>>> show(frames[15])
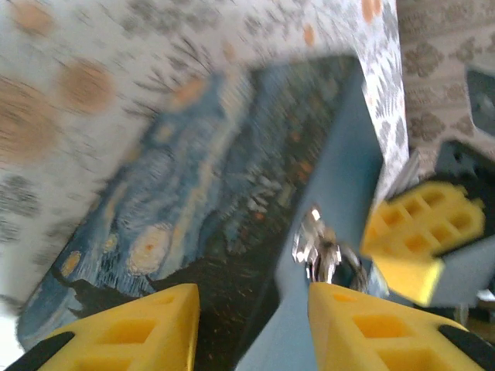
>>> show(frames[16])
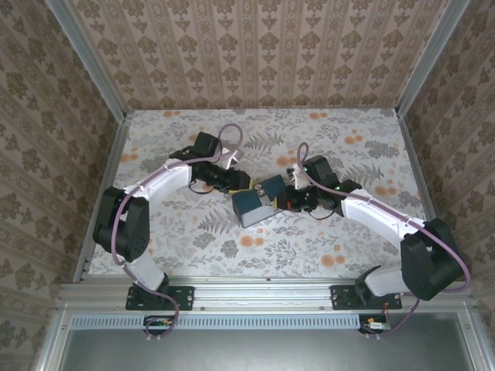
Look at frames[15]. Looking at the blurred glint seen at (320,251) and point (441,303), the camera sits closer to the blurred glint seen at (320,251).
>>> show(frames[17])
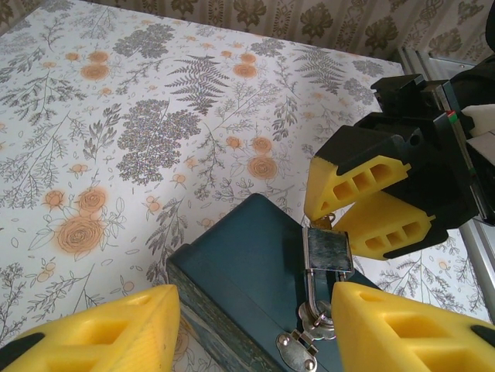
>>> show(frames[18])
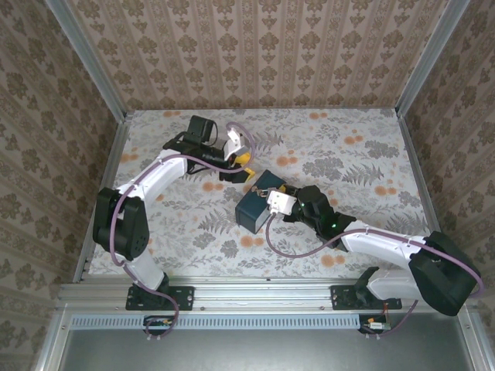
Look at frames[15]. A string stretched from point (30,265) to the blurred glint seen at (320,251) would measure 5.8 in.
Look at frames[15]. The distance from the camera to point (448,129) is 24.6 in.
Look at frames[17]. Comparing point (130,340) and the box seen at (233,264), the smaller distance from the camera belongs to point (130,340).
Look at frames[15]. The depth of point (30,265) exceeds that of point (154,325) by 3.4 in.
